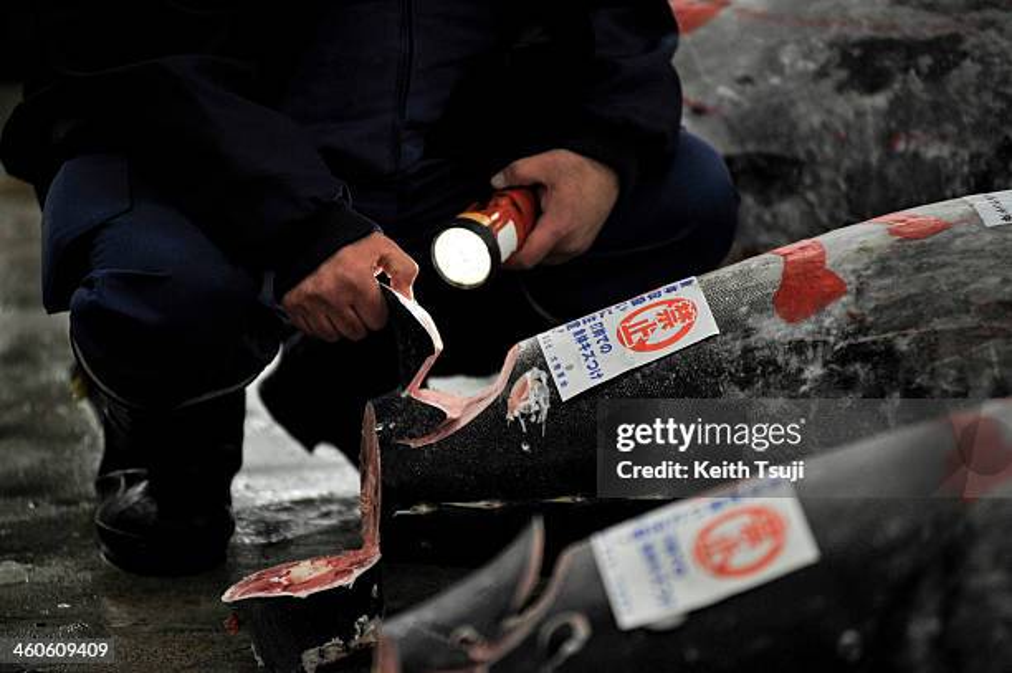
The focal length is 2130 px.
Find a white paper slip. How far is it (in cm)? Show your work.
Position in the image: (701, 551)
Edge pixels: (604, 584), (806, 520)
Size in the image = √((806 − 604)² + (584 − 520)²) = 212 px
Actual size ≈ 13.1 cm
Distance from the camera = focal length × actual size / size in the image = 2130 × 13.1 / 212 = 131.6 cm
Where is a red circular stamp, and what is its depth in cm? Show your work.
Position in the image: (741, 541)
Edge pixels: (696, 559), (786, 525)
Size in the image = √((786 − 696)² + (559 − 525)²) = 96 px
Actual size ≈ 5.9 cm
Distance from the camera = focal length × actual size / size in the image = 2130 × 5.9 / 96 = 130.9 cm
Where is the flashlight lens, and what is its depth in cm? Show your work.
Position in the image: (462, 257)
Edge pixels: (440, 233), (483, 281)
Size in the image = √((483 − 440)² + (281 − 233)²) = 64 px
Actual size ≈ 5.5 cm
Distance from the camera = focal length × actual size / size in the image = 2130 × 5.5 / 64 = 183.0 cm
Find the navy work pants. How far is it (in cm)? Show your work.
Position in the image: (229, 315)
Edge pixels: (50, 305), (730, 245)
Size in the image = √((730 − 50)² + (305 − 245)²) = 683 px
Actual size ≈ 59.9 cm
Distance from the camera = focal length × actual size / size in the image = 2130 × 59.9 / 683 = 186.8 cm
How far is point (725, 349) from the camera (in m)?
1.62
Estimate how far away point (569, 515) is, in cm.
166.3
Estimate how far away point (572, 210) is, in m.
1.92
